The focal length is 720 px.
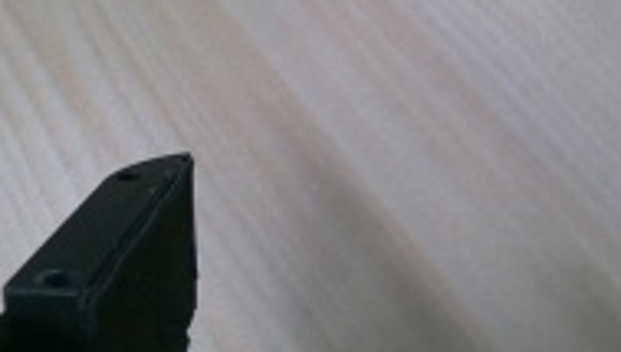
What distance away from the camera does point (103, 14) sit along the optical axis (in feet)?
0.541

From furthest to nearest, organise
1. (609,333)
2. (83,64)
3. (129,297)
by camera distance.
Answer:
(83,64) → (609,333) → (129,297)

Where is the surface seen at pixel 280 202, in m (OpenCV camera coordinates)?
(-0.006, 0.005, 0.141)

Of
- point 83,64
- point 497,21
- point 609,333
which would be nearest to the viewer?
point 609,333

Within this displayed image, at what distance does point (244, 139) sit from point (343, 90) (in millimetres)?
22

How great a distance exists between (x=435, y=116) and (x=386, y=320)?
0.040 m

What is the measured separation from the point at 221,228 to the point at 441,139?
0.152 feet

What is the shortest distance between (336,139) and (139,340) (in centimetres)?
7.2

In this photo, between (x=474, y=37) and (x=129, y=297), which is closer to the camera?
(x=129, y=297)

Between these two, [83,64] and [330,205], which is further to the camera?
[83,64]

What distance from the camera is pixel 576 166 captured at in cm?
12.8

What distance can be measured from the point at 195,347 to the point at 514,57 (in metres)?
0.082

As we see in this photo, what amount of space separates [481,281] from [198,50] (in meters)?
0.077

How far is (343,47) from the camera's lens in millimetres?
147

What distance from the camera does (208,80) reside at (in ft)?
0.501

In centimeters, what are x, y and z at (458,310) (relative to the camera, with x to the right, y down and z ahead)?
(2.6, 2.4, 12.6)

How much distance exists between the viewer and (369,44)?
14.6 centimetres

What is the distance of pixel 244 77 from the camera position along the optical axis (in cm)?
15.1

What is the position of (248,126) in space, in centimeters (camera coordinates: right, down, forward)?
(-1.3, -1.0, 14.7)

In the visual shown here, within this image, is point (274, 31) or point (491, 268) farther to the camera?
point (274, 31)

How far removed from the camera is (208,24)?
0.157 meters

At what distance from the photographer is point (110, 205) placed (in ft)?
0.277

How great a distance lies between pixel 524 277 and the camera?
0.411 feet
